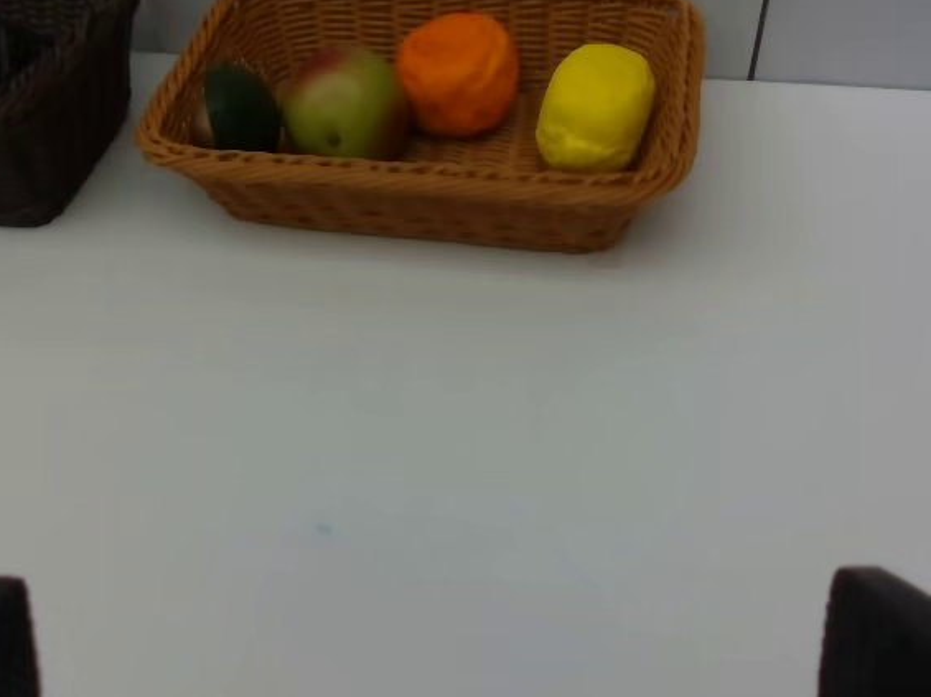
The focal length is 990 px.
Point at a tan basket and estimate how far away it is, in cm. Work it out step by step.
Location: (422, 200)
Endpoints: (150, 101), (698, 124)
Span in pixels = sqrt((698 - 150)**2 + (124 - 101)**2) = 548 px
Physical span ~ 29.7 cm
Distance = focal length * physical span / span in pixels = 990 * 29.7 / 548 = 53.7 cm
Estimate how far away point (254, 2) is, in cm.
63.8
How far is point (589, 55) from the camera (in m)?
0.548
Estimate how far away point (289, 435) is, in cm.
48.2
